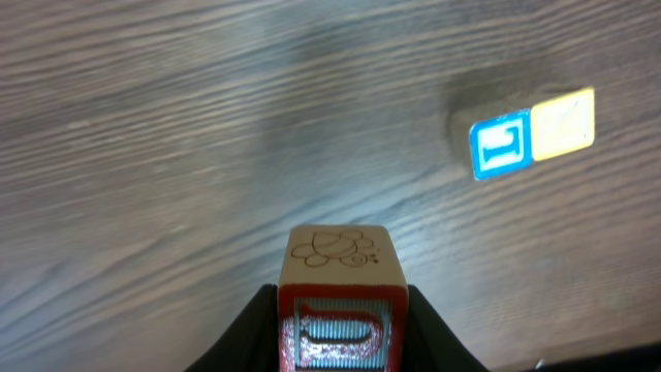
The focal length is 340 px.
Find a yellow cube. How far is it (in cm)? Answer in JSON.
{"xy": [563, 115], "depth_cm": 16.2}
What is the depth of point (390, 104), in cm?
18.7
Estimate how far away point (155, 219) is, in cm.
21.1
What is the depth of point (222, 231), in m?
0.216
